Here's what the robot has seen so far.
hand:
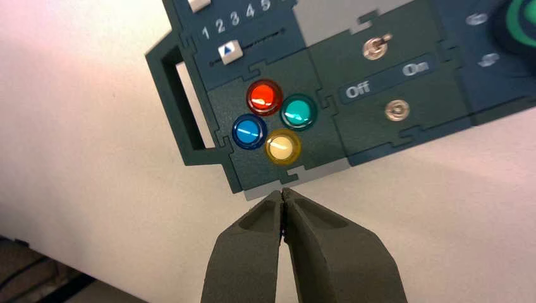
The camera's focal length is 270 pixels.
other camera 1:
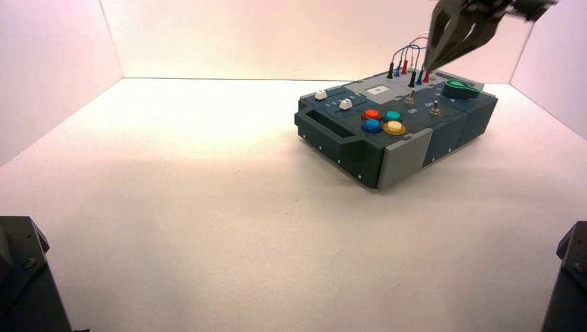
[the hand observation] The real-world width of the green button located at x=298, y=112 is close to 31 millimetres.
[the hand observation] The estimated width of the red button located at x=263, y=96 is 32 millimetres.
